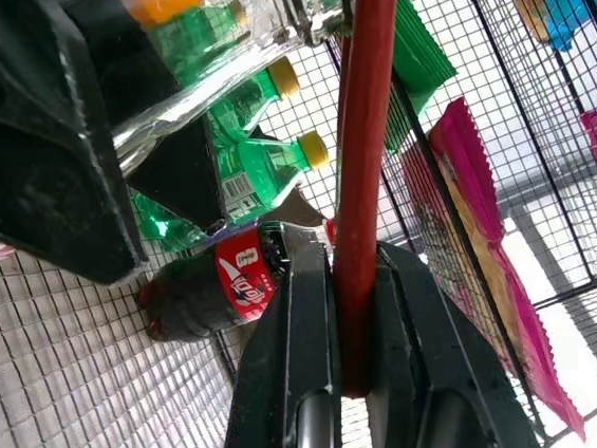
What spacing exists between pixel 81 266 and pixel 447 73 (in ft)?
0.59

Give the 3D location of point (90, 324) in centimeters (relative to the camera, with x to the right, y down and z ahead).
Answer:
(-11.6, 5.6, 23.3)

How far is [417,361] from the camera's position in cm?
6.3

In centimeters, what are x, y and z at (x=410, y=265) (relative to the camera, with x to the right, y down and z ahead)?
(2.1, 0.8, 8.0)

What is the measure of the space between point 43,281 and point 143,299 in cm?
7.9

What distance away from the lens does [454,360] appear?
0.203 feet

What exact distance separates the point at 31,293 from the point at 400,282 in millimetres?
197

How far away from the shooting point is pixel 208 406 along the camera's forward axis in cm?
32.2

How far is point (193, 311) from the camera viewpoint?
271 mm

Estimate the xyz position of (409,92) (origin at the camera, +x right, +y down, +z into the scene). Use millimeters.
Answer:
(56, -66, 207)

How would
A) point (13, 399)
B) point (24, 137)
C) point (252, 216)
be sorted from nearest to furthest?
point (24, 137) < point (13, 399) < point (252, 216)

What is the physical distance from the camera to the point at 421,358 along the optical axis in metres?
0.06

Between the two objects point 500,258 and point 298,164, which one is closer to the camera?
point 500,258

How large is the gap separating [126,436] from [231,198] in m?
0.17

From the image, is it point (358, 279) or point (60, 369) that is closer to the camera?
point (358, 279)

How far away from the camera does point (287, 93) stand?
32.5cm

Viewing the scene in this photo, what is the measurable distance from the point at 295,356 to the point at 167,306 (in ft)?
0.76

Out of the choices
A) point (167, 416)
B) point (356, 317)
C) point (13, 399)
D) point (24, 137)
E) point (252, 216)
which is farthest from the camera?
point (252, 216)

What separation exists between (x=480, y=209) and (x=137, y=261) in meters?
0.16

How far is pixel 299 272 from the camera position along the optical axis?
81 millimetres

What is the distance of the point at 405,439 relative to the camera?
62 millimetres

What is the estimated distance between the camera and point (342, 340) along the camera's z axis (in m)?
0.07

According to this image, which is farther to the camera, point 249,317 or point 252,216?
point 252,216
